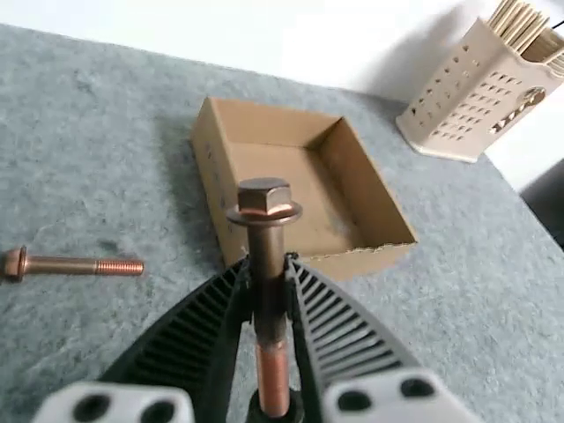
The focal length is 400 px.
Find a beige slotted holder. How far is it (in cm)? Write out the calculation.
Position in the image: (485, 87)
Edge pixels: (434, 155), (517, 54)
Size in pixels = sqrt((517 - 434)**2 + (155 - 54)**2) = 131 px
Real size ~ 15.5 cm
Depth = focal length * real size / size in pixels = 400 * 15.5 / 131 = 47.3 cm
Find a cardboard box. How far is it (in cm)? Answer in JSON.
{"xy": [351, 233], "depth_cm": 37.6}
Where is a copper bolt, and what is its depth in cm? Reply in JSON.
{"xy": [18, 264], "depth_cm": 22.0}
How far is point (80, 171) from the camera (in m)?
0.289
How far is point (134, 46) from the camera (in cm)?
40.4
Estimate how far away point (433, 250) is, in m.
0.420
